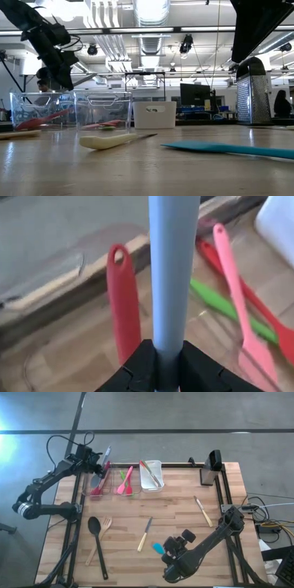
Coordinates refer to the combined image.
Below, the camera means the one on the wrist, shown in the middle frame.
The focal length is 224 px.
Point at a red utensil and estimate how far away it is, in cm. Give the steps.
Position in the image: (124, 302)
Endpoints: (110, 305), (138, 301)
Apparent size = sqrt((138 - 110)^2 + (305 - 301)^2) = 28 px
Physical size: about 2.2 cm
Distance = focal length * physical size / apparent size = 224 * 2.2 / 28 = 17.6 cm
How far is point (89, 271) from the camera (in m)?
0.251
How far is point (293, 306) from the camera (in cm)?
27.5
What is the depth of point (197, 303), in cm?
26.3
